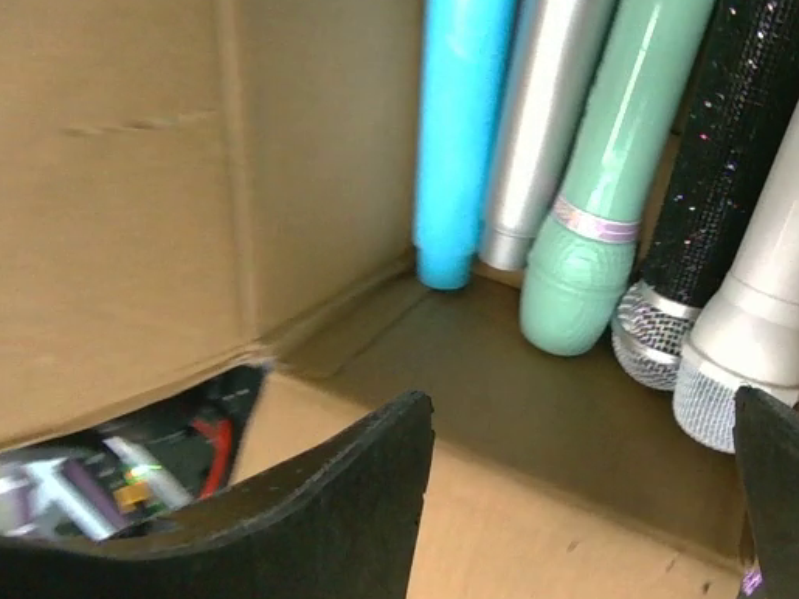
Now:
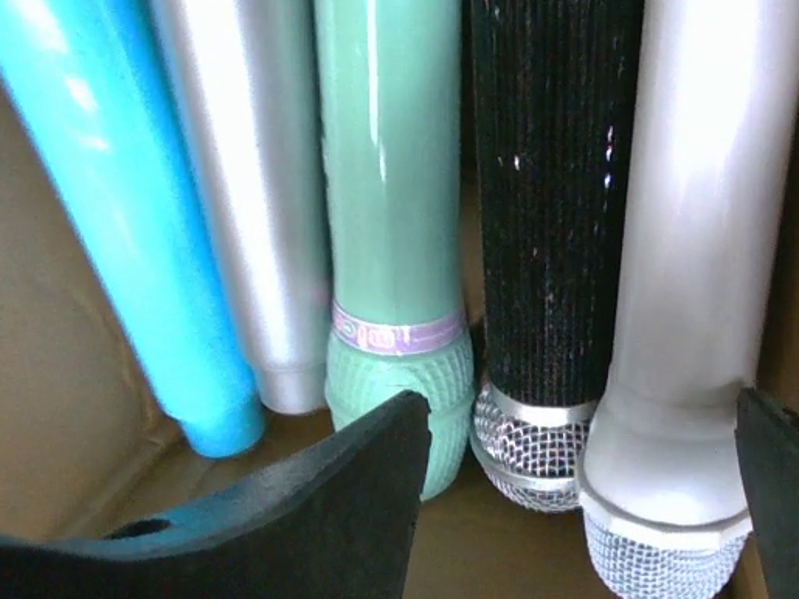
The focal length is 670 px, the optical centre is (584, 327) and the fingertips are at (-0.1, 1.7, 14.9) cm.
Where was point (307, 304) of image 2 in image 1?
[539, 190]
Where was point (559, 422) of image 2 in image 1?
[679, 315]
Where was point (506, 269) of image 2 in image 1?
[681, 198]
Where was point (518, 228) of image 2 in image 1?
[699, 173]
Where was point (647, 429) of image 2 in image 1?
[746, 307]
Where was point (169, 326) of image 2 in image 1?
[446, 179]
